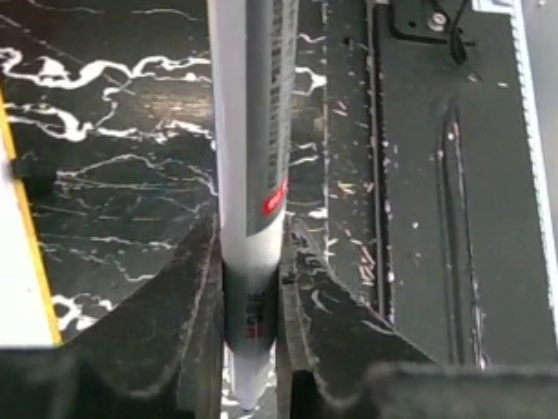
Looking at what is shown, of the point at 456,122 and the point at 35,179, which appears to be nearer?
the point at 35,179

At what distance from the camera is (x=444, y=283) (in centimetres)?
50.5

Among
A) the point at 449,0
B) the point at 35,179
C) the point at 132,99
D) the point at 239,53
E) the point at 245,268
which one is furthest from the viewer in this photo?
the point at 449,0

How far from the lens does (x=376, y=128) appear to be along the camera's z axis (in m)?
0.535

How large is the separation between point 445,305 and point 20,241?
0.284 metres

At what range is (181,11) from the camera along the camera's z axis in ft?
1.736

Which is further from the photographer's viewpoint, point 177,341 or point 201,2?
point 201,2

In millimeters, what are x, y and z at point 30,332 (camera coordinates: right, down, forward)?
(-142, 70, 408)

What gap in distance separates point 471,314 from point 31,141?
0.323 meters

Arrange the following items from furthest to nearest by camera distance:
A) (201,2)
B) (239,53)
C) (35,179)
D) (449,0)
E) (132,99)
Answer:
(449,0) > (201,2) > (132,99) > (35,179) > (239,53)

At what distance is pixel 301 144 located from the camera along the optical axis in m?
0.517

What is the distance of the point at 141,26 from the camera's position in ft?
1.701

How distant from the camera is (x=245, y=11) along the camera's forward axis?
80 millimetres

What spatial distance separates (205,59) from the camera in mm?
522

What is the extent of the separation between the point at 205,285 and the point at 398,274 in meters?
0.396

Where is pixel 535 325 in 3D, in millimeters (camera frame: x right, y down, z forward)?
(178, 80, 508)

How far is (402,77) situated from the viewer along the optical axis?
1.804ft

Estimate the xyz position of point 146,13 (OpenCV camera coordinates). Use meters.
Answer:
(-0.100, -0.148, 0.523)

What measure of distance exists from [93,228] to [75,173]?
4.0cm

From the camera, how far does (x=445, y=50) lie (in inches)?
22.27

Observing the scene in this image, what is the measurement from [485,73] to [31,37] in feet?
1.150

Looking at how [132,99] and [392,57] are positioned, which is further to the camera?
[392,57]

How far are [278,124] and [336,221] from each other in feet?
1.354
